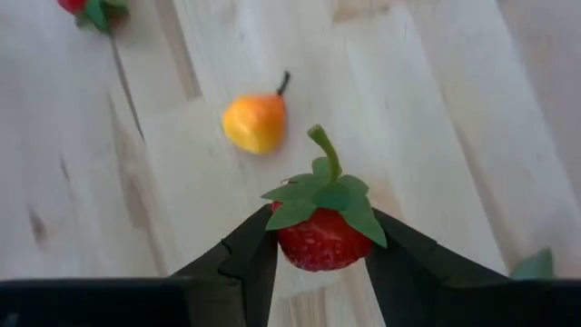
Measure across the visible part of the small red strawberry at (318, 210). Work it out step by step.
Real size ≈ 3.4 cm
Edge pixels: (279, 240), (359, 179)
Size in the image = √((359 - 279)² + (240 - 179)²) = 101 px
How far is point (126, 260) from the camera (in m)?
0.175
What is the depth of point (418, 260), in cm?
6.6
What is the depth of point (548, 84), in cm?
15.8
